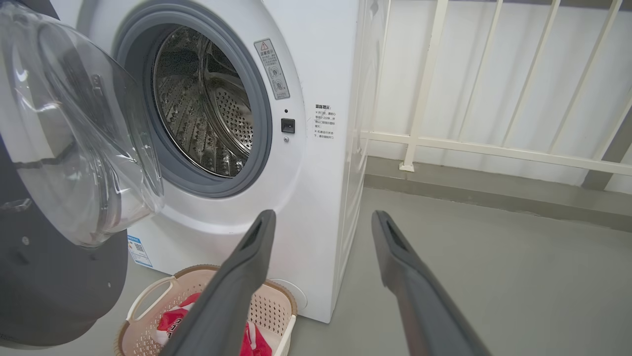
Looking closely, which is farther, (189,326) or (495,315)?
(495,315)

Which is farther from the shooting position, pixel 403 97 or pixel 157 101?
pixel 403 97

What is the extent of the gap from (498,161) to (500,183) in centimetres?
15.0

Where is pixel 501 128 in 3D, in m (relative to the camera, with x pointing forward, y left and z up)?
(1.149, -0.913, 0.335)

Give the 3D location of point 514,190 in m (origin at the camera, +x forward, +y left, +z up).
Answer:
(1.101, -0.938, 0.032)

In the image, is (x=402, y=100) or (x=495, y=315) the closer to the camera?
(x=495, y=315)

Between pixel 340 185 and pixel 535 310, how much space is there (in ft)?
2.27

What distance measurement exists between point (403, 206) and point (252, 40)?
0.96 meters

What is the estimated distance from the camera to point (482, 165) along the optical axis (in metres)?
1.28

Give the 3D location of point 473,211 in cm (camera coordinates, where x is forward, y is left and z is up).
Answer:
(108.1, -72.2, -6.3)

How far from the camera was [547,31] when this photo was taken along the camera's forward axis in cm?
87.2

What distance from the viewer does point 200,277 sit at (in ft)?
1.86

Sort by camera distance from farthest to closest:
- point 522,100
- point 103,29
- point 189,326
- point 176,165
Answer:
point 522,100 > point 176,165 > point 103,29 > point 189,326

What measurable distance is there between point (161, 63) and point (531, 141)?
1.52 metres

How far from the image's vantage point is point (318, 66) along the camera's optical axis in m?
0.32

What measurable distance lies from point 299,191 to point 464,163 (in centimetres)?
123.9

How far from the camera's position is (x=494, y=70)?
1.06 meters

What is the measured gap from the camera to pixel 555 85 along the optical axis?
1015 mm

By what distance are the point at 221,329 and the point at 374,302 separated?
2.200 feet

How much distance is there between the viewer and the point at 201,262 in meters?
0.60

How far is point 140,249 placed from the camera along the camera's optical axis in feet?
2.21

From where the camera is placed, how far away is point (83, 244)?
245 mm

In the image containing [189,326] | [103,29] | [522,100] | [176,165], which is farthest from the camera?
[522,100]
